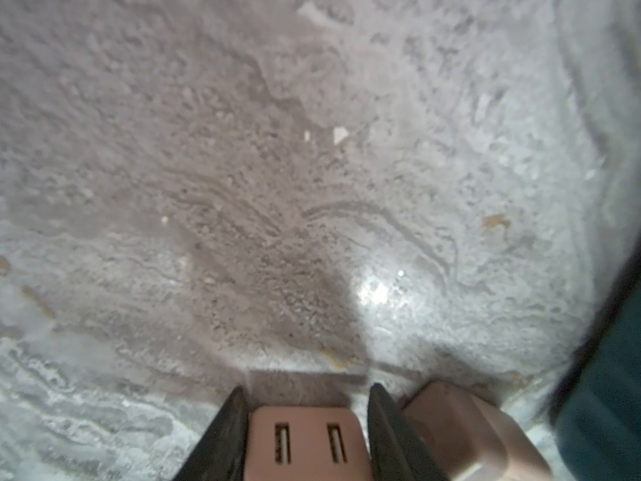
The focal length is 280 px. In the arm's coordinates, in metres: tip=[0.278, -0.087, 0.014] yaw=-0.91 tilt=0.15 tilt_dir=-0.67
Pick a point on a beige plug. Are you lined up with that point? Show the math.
Beige plug: at (304, 444)
Going straight down, the gripper lands at: (308, 395)
Offset right in the picture ≈ -0.004 m
Offset up in the picture ≈ 0.000 m
Picture right, in the arm's axes = (cos(yaw), sin(yaw)) = (cos(-0.91), sin(-0.91)) = (0.614, -0.790)
Picture up, in the arm's axes = (-sin(yaw), cos(yaw)) = (0.790, 0.614)
Move = offset right · picture right + offset up · picture up = -0.004 · (0.614, -0.790) + 0.000 · (0.790, 0.614) = (-0.002, 0.003) m
Target = tip + move = (0.278, -0.087) + (-0.002, 0.003) = (0.276, -0.084) m
Length of the move = √((-0.002)² + 0.003²) = 0.004 m
Lined up (within 0.02 m)? 0.004 < 0.02, so yes
